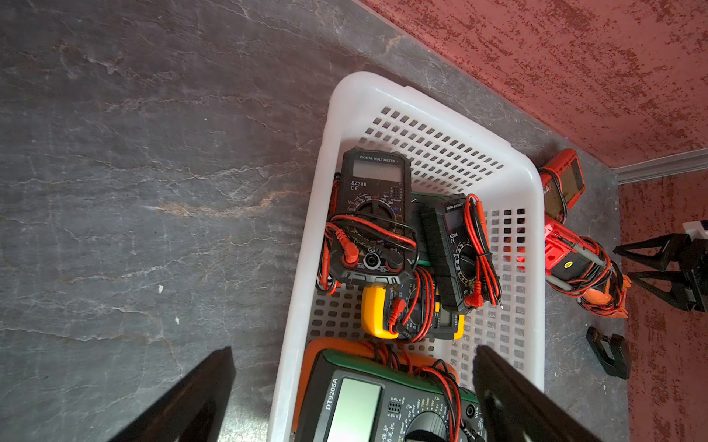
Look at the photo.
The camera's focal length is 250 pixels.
Q: Align with the dark multimeter @ [365, 402]: left or right? Use a full sentence.
A: To line up with the dark multimeter @ [365, 402], the gripper must shift right.
Q: Is the pointing axis of your fingers within 3 centimetres of the white perforated basket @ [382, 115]?
A: No
Q: How far forward along the gripper's axis does the dark multimeter @ [365, 402] sit relative to the gripper's fingertips? Use a full sentence.
A: Along where the gripper points, the separation between its tips and the dark multimeter @ [365, 402] is 5 centimetres.
Q: Find the gripper-frame vertical offset from the pointing axis to the dark multimeter @ [365, 402]. Use a full sentence.
A: Measured in the wrist cam image, the dark multimeter @ [365, 402]'s vertical distance from the end effector's aim line is 12 centimetres down.
